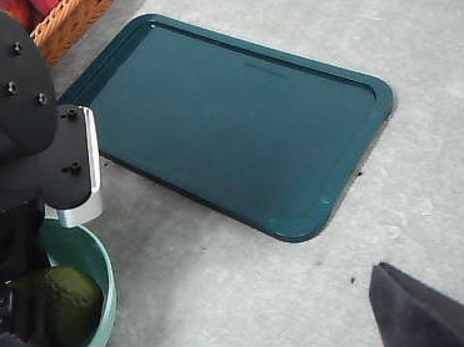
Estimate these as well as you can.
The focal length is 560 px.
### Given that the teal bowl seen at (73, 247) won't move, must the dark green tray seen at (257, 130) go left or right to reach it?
left

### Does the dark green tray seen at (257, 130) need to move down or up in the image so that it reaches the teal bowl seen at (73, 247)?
down

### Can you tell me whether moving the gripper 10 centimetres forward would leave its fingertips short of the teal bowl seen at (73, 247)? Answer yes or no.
yes

